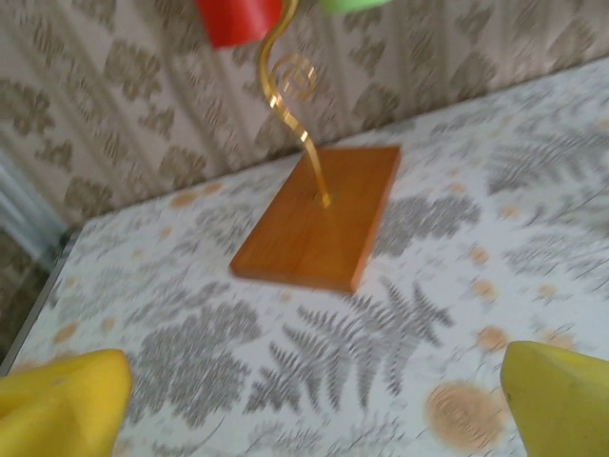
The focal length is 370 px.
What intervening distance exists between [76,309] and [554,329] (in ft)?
1.392

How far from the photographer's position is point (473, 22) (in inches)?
18.56

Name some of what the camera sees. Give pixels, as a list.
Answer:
- gold wire stand (319, 214)

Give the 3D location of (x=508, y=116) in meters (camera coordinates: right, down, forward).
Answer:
(0.250, -0.140, 0.457)

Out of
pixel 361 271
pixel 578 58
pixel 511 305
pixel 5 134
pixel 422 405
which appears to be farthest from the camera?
pixel 578 58

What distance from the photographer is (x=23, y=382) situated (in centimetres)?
7.2

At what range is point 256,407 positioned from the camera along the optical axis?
0.252m

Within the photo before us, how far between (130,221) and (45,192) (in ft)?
0.446

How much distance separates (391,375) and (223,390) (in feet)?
0.396

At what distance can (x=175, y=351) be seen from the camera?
30.5 centimetres

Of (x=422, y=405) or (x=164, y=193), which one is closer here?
(x=422, y=405)

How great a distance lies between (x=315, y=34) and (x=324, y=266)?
301mm

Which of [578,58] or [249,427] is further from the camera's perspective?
[578,58]

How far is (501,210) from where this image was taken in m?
0.336

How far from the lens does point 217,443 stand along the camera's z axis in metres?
0.239

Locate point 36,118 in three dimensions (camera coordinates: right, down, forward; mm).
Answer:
(-337, -137, 455)

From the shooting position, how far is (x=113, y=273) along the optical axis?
41.1 centimetres

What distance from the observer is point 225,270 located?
36.8cm
